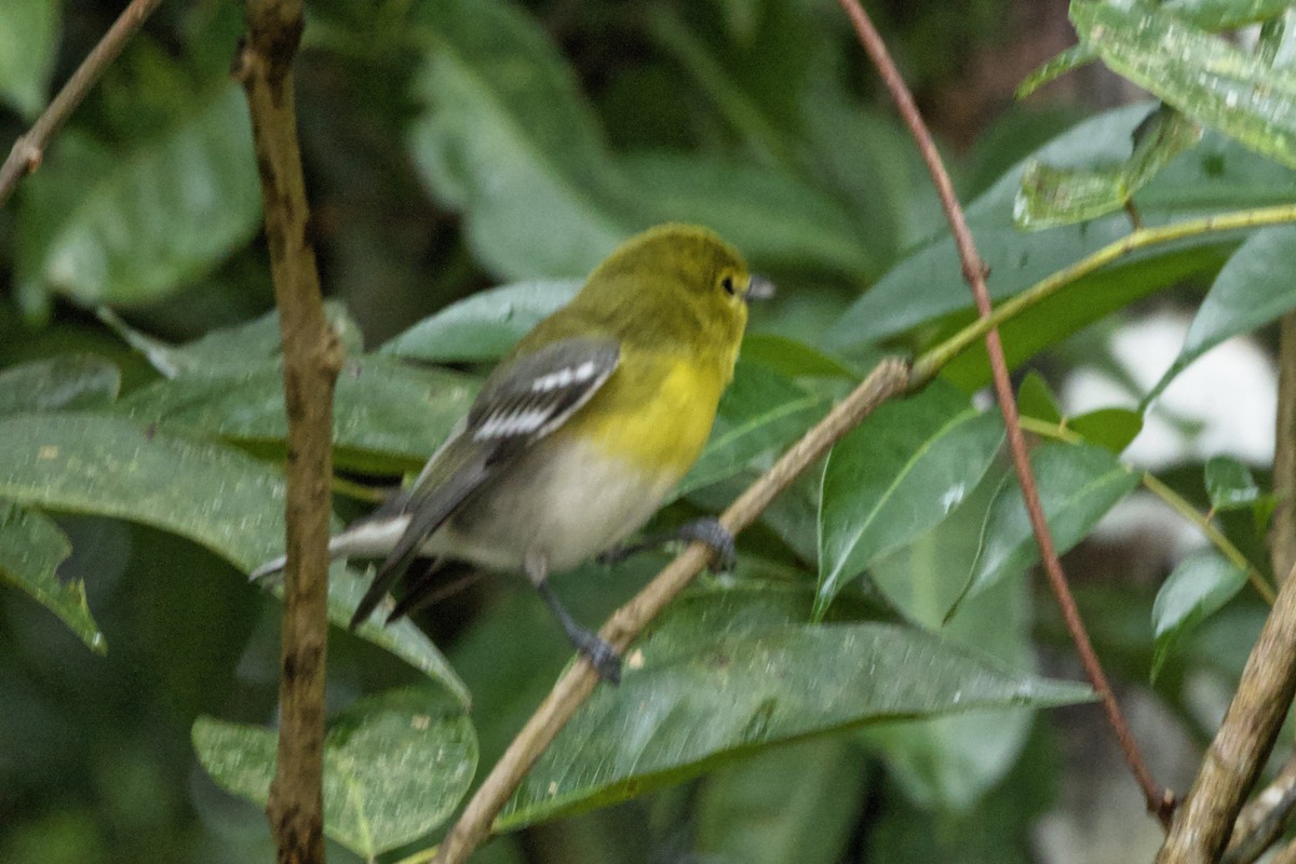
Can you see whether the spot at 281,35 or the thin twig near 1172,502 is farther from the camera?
The thin twig near 1172,502

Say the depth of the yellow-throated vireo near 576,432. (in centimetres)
47.3 cm

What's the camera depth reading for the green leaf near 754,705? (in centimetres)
35.6 cm

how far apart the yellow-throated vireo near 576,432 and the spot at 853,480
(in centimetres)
11.1 cm

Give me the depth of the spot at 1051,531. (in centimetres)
37.0 cm

